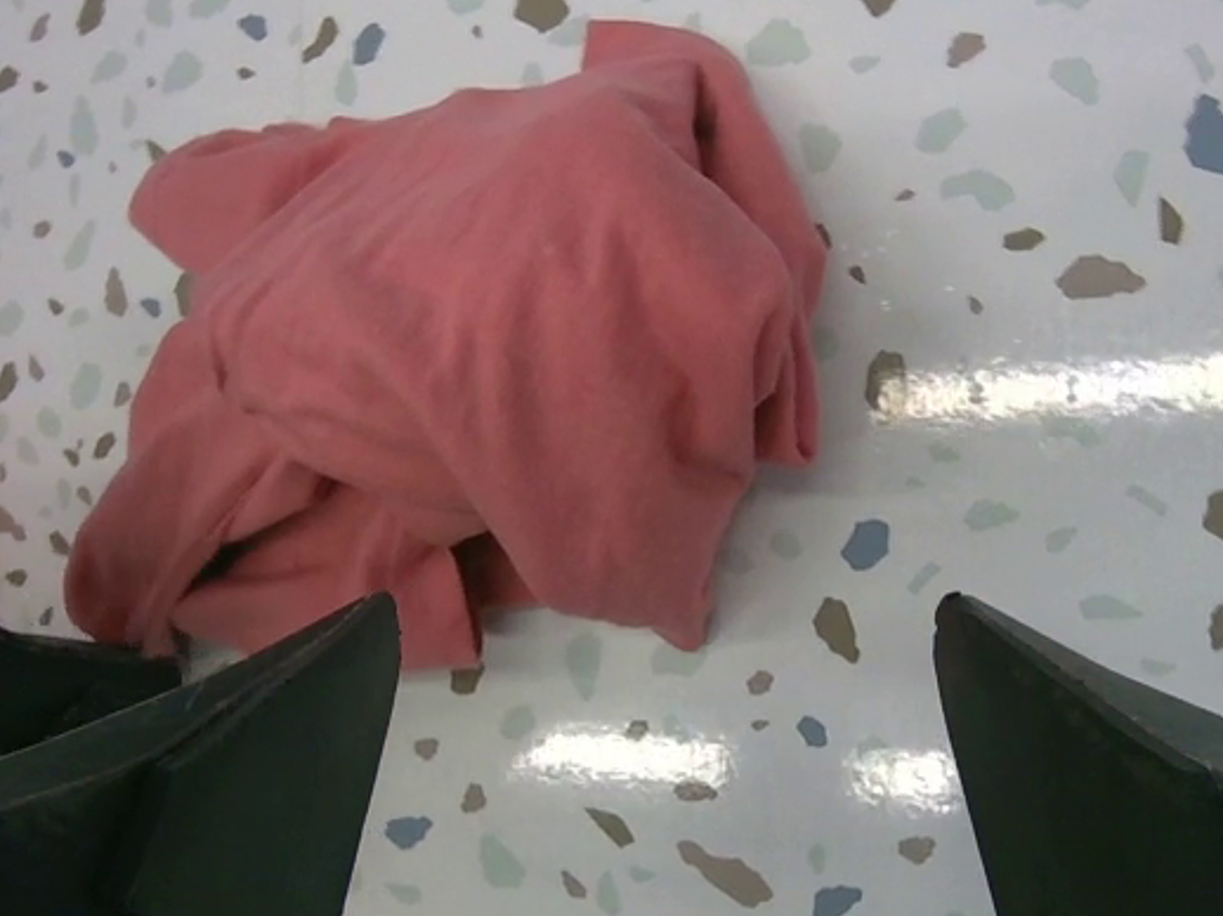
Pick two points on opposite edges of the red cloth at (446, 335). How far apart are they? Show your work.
Physical size ~ 16.6 cm
Edge pixels: (437, 665), (454, 96)
Apparent size = sqrt((454 - 437)**2 + (665 - 96)**2) = 569 px
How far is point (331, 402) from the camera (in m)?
0.223
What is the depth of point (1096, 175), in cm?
24.6
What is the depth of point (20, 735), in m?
0.284
